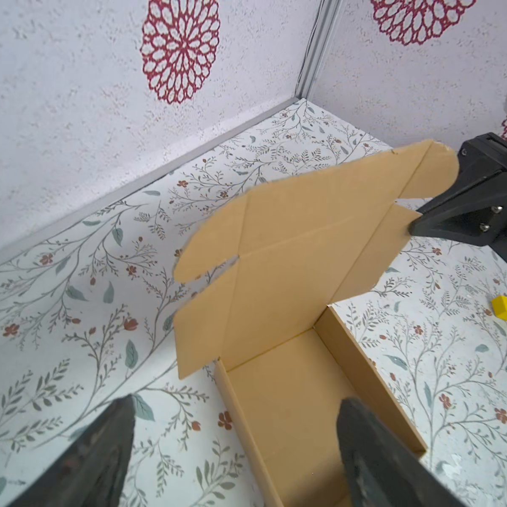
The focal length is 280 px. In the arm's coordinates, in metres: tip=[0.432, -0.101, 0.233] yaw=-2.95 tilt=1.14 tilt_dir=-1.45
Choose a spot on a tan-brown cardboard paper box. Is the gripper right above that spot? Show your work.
Tan-brown cardboard paper box: pixel (314, 233)
Going straight down, the gripper lands at: (205, 461)
Error right in the picture ≈ 0.055 m
Error up in the picture ≈ 0.106 m
Picture right, in the arm's axes = (cos(yaw), sin(yaw)) = (cos(-2.95), sin(-2.95)) = (-0.982, -0.190)
Picture up, in the arm's axes = (-sin(yaw), cos(yaw)) = (0.190, -0.982)
Move = error right × picture right + error up × picture up = 0.055 × (-0.982, -0.190) + 0.106 × (0.190, -0.982) = (-0.034, -0.115) m
New position = tip + move = (0.432, -0.101) + (-0.034, -0.115) = (0.398, -0.216) m
Length of the move = √((-0.034)² + (-0.115)²) = 0.120 m
Lined up (within 0.02 m)? 0.120 ≥ 0.02, so no
